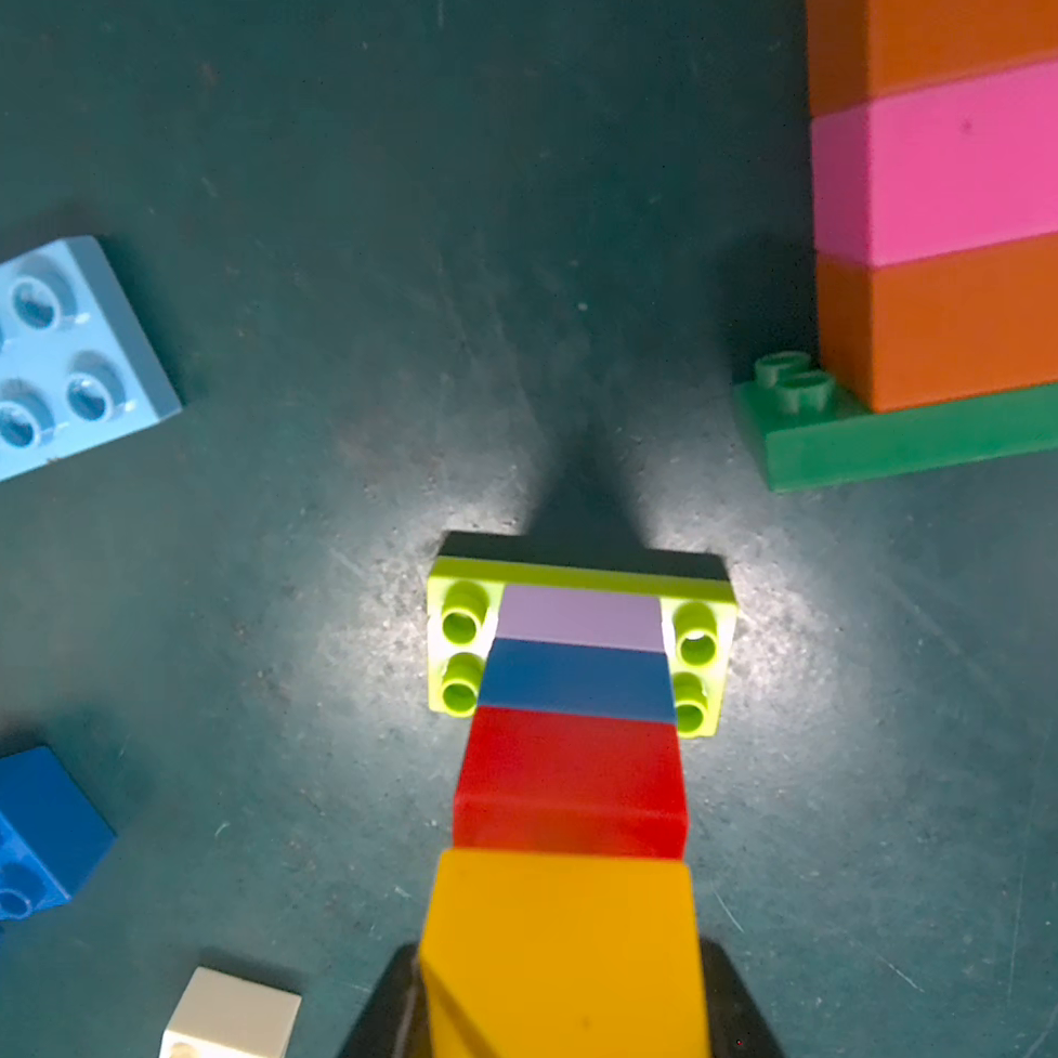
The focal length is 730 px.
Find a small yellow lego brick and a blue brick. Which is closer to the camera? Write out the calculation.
Small yellow lego brick: pixel (563, 978), depth ≈ 8.1 cm
Blue brick: pixel (8, 374), depth ≈ 13.7 cm
Compare the depths: 8.1 < 13.7
Answer: small yellow lego brick
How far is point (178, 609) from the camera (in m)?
0.168
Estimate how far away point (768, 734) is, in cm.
17.2
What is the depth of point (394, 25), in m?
0.120
